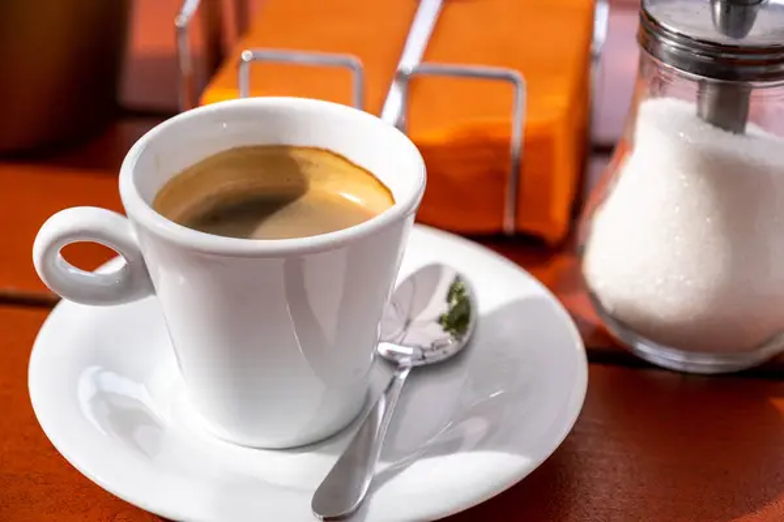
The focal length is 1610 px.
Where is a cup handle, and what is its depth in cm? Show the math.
Location: (84, 279)
Edges: (38, 231), (153, 290)
Size in the image = sqrt((153 - 38)**2 + (290 - 231)**2) = 129 px
True size ~ 2.9 cm
Depth = focal length * true size / size in the image = 1610 * 2.9 / 129 = 36.2 cm
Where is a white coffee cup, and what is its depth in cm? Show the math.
Location: (252, 290)
Edges: (139, 141), (362, 403)
Size in the image = sqrt((362 - 139)**2 + (403 - 141)**2) = 344 px
True size ~ 7.8 cm
Depth = focal length * true size / size in the image = 1610 * 7.8 / 344 = 36.5 cm
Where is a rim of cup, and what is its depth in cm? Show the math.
Location: (260, 245)
Edges: (122, 193), (425, 183)
Size in the image = sqrt((425 - 122)**2 + (193 - 183)**2) = 303 px
True size ~ 6.4 cm
Depth = focal length * true size / size in the image = 1610 * 6.4 / 303 = 34.0 cm
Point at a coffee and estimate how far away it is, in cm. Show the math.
Location: (273, 192)
Edges: (156, 197), (388, 192)
Size in the image = sqrt((388 - 156)**2 + (197 - 192)**2) = 232 px
True size ~ 5.8 cm
Depth = focal length * true size / size in the image = 1610 * 5.8 / 232 = 40.2 cm
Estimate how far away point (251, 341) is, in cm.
35.6
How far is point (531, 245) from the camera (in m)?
0.465
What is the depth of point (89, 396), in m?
0.376
